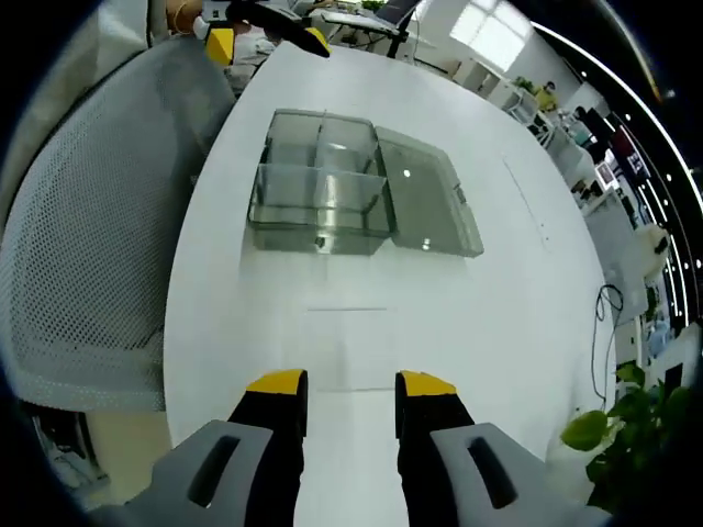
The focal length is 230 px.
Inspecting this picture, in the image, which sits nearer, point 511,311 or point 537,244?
point 511,311

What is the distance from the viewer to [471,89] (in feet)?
9.81

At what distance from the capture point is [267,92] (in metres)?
0.30

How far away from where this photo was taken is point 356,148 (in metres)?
0.27

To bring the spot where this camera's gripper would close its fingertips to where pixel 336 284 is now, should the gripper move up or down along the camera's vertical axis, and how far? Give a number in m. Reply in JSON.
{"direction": "up", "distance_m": 0.047}

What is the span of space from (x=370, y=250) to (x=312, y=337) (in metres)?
0.09

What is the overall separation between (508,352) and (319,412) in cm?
22.9

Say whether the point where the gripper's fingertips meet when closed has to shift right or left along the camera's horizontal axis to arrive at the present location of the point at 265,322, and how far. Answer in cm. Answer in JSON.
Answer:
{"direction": "left", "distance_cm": 7.4}

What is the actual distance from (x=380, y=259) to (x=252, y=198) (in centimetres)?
13.1

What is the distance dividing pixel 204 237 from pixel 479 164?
18.08 inches

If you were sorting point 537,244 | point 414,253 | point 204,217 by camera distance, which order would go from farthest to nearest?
point 537,244 > point 414,253 > point 204,217

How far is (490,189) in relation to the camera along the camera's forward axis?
34.4 centimetres

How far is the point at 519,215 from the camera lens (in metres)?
0.35

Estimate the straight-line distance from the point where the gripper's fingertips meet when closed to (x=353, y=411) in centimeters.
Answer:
6.8

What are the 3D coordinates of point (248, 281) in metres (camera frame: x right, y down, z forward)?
(-0.088, 0.011, 0.183)

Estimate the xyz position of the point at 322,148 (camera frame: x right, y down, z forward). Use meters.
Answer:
(-0.038, -0.151, 0.263)

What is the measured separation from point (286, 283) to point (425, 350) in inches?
5.56

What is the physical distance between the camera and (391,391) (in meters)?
0.18

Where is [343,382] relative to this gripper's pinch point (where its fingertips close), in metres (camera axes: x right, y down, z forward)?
(-0.011, 0.031, 0.047)

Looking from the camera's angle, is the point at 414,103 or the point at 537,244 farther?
the point at 414,103

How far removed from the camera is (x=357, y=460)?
0.481 ft

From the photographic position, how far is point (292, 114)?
216mm

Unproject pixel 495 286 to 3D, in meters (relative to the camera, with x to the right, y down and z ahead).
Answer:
(0.185, 0.022, 0.259)

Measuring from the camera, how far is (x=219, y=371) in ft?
0.49

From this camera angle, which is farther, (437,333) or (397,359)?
(437,333)

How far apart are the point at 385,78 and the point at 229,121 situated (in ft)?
1.36

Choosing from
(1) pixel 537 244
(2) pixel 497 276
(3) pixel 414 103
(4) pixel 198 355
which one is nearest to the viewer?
(4) pixel 198 355
